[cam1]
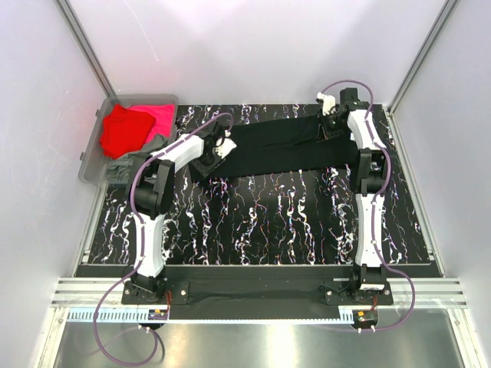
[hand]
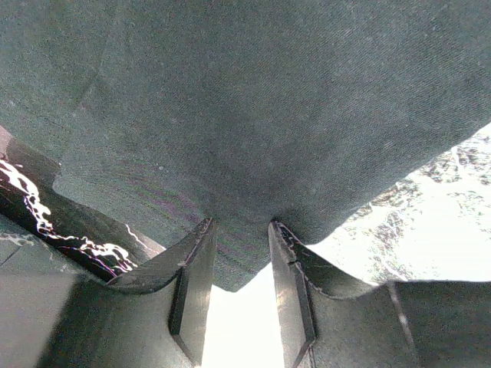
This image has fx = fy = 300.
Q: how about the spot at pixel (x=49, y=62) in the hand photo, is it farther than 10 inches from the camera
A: No
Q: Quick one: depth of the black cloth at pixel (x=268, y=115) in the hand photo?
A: 4.6 inches
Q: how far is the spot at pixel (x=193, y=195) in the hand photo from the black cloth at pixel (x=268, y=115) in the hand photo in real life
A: 2.3 inches
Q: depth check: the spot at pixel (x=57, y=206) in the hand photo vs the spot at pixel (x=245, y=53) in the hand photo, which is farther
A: The spot at pixel (x=57, y=206) in the hand photo
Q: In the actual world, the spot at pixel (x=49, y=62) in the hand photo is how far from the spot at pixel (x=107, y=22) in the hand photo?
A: 1.4 inches
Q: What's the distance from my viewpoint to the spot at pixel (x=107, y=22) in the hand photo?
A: 4.4 inches
